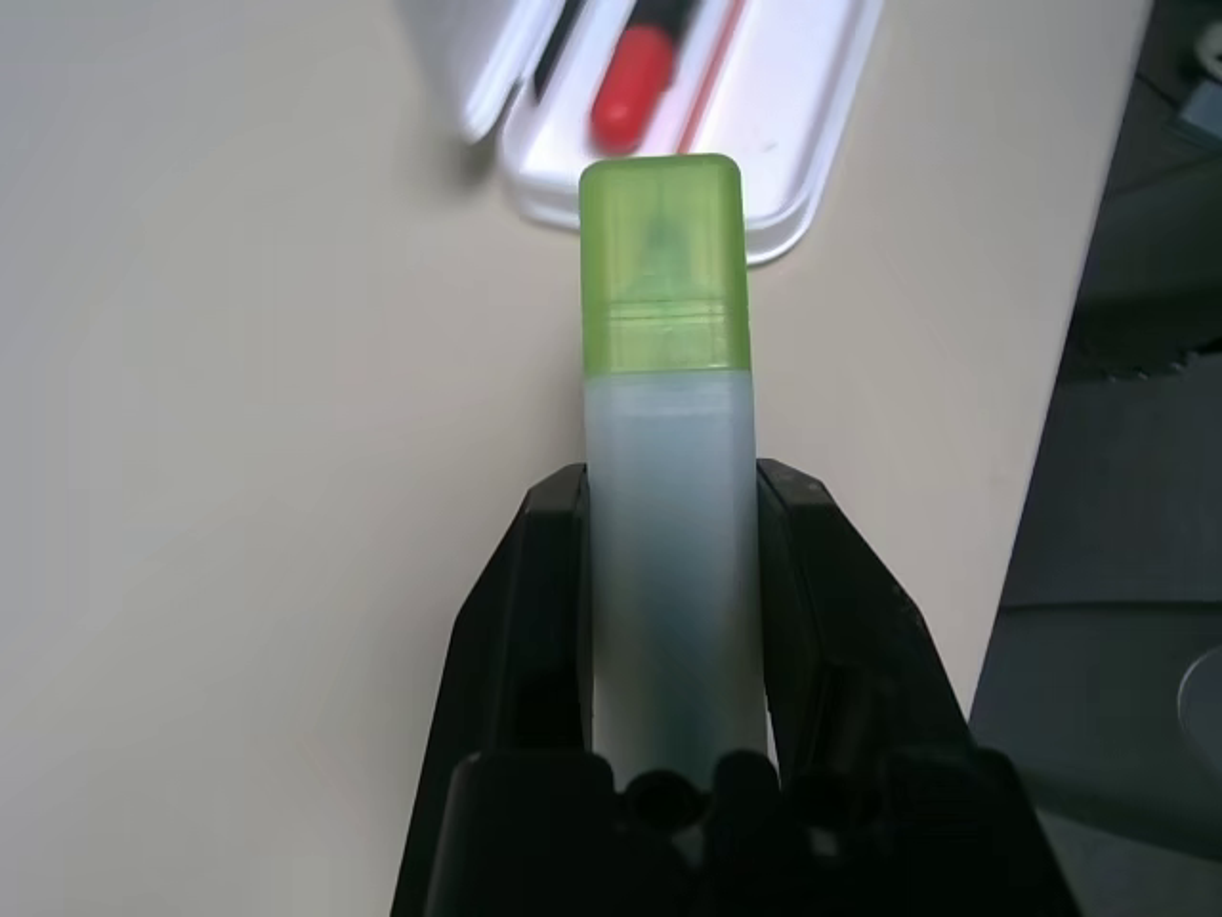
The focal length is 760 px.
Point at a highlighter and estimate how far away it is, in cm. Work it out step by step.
Position in the image: (665, 461)
Opposite edges: (588, 475), (754, 470)
Apparent span = sqrt((754 - 588)^2 + (475 - 470)^2) = 166 px
Real span ≈ 2.3 cm
Depth = focal length * real span / apparent span = 760 * 2.3 / 166 = 10.5 cm
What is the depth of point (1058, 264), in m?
0.197
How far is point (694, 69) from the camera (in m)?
0.223
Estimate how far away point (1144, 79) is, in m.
1.090
